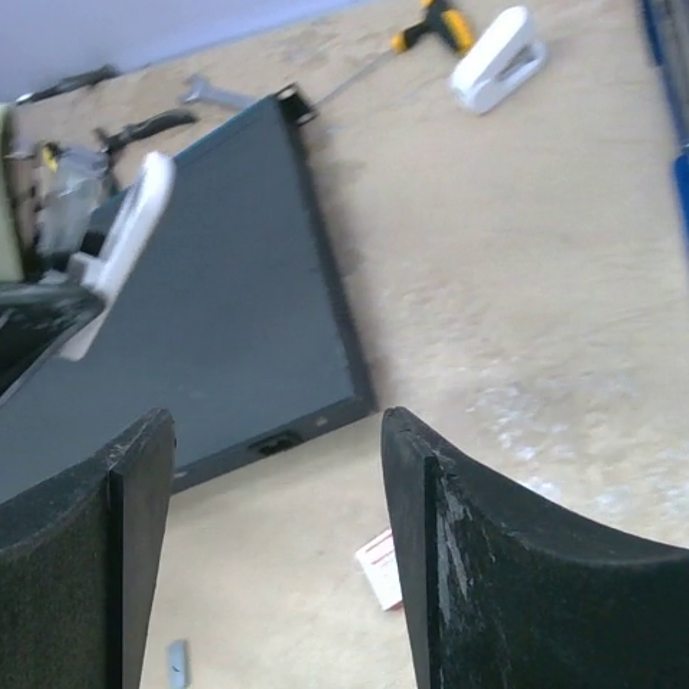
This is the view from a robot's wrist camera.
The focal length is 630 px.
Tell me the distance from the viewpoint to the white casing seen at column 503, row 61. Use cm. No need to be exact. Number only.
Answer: 43
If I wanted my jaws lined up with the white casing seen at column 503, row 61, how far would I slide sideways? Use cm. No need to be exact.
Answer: right: 15
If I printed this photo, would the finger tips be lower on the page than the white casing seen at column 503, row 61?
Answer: yes
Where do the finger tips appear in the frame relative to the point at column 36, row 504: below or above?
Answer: above
